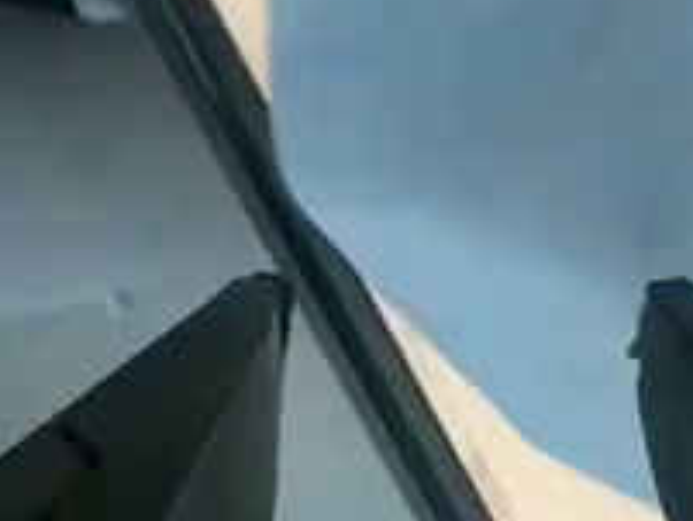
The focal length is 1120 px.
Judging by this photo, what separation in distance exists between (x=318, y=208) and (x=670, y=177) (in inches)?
2.67

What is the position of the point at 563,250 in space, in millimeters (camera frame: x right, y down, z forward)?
(37, -2, 190)

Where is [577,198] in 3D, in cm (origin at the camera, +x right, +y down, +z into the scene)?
(3.9, -1.1, 18.8)

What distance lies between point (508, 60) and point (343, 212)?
43mm

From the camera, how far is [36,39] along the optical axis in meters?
0.624

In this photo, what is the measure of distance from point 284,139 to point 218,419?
14.5cm

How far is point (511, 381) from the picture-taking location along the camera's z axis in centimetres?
21.5

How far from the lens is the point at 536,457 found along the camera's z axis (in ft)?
0.880

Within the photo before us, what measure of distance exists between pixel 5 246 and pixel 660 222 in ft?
1.680

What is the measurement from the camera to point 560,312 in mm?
197

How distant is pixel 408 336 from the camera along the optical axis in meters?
0.266

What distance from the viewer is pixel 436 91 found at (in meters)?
0.200

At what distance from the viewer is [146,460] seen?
70 mm

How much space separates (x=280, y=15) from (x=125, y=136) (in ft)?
1.270

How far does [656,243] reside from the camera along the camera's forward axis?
182mm

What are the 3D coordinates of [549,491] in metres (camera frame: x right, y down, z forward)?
(0.048, 0.054, 0.270)

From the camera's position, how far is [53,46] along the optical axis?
0.617 m
